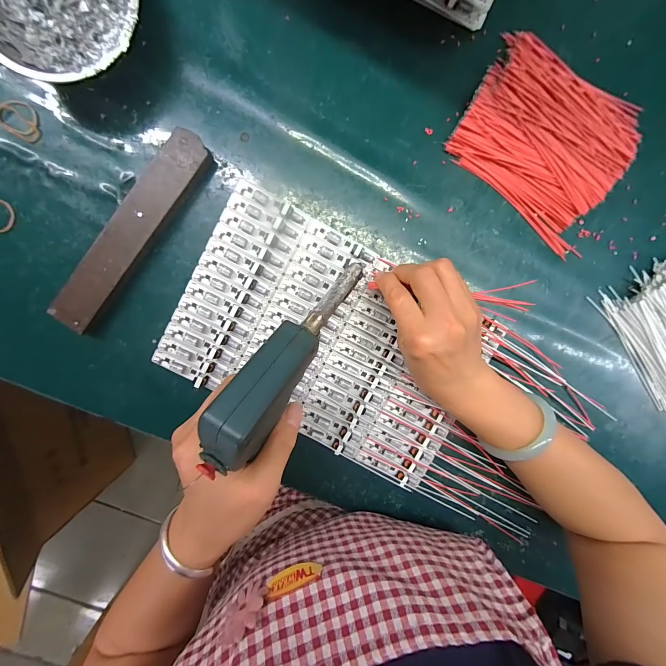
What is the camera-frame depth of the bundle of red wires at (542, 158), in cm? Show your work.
Opposite edges: (473, 95), (610, 190)
True size across the line of sight ≈ 15.4 cm
Size in pixels = √((610 - 473)² + (190 - 95)²) = 167 px
Focal length ≈ 300 px
Distance from the camera = focal length × true size / size in pixels = 300 × 15.4 / 167 = 27.7 cm
